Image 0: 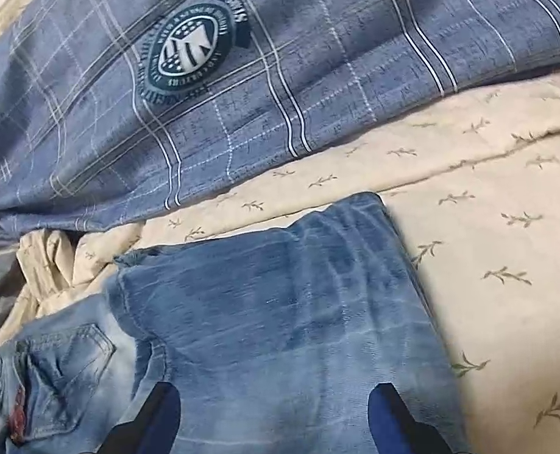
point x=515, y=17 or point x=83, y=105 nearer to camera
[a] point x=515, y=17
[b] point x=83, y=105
a
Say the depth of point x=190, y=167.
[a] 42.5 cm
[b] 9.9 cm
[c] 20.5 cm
a
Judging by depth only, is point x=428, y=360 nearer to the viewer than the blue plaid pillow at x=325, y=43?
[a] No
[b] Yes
b
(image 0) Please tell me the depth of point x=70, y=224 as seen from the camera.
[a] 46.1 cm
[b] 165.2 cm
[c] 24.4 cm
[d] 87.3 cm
a
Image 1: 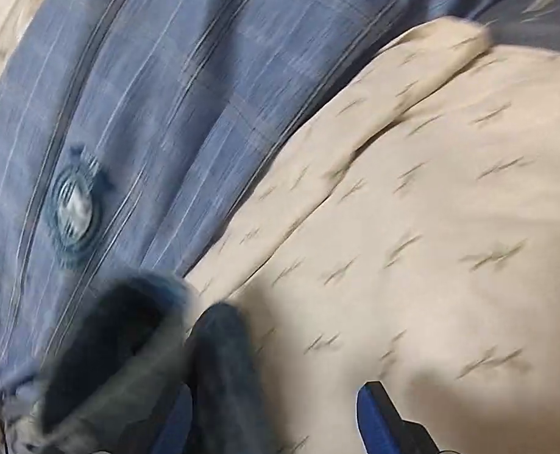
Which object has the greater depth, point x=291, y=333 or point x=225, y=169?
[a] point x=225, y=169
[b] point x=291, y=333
a
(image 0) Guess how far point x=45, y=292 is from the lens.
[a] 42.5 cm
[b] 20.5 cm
a
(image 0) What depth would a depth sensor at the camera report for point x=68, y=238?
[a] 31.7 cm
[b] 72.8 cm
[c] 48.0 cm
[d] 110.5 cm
c
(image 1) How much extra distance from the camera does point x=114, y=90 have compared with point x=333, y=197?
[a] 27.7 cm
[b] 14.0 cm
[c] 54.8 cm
b
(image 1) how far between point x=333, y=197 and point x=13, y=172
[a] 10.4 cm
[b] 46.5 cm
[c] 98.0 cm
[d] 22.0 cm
b
